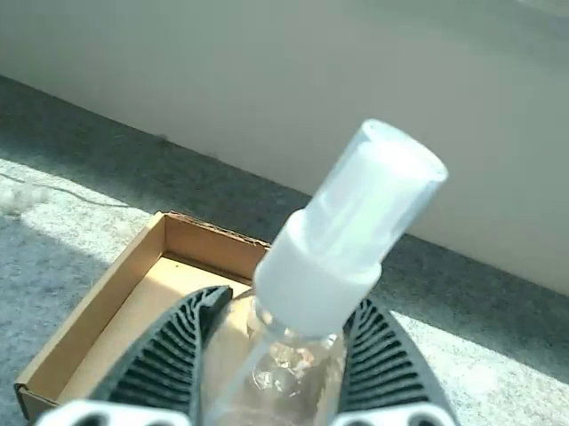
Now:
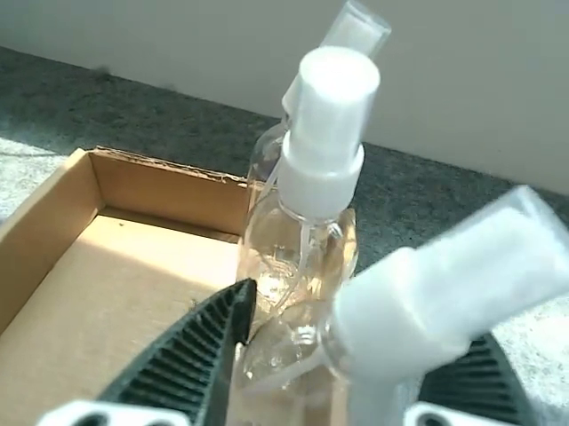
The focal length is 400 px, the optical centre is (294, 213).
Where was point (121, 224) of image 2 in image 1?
[177, 266]
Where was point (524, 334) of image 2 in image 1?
[457, 378]
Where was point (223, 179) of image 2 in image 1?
[254, 243]
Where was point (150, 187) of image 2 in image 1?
[201, 242]
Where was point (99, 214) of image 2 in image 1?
[162, 256]
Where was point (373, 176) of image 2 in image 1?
hidden
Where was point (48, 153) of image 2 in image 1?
[123, 205]
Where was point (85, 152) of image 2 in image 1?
[162, 214]
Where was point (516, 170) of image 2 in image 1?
[474, 250]
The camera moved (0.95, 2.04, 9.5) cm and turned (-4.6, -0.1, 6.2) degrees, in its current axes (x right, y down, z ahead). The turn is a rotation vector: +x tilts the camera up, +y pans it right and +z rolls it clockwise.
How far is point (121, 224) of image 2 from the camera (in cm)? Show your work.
Same point in image 1: (177, 266)
Lens distortion: small
Without the rotation = (177, 266) rotated by (4.6, 0.1, -6.2) degrees = (183, 246)
Parallax in x = 183 - 121 = 62 px
Pixels from centre = 183 - 294 = -111 px
Depth = (focal length × move right - pixels from centre × move ahead) / parallax = (400 × 0.95 - (-111) × 9.5) / 62 = (380 - (-1054.5)) / 62 = 1434.5 / 62 = 23.1 cm
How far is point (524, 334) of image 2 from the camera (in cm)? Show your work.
Same point in image 1: (457, 378)
Lens distortion: small
Without the rotation = (457, 378) rotated by (4.6, 0.1, -6.2) degrees = (468, 324)
Parallax in x = 468 - 524 = -56 px
Pixels from centre = 468 - 294 = 174 px
Depth = (focal length × move right - pixels from centre × move ahead) / parallax = (400 × 0.95 - 174 × 9.5) / (-56) = (380 - 1653) / (-56) = -1273 / (-56) = 22.7 cm
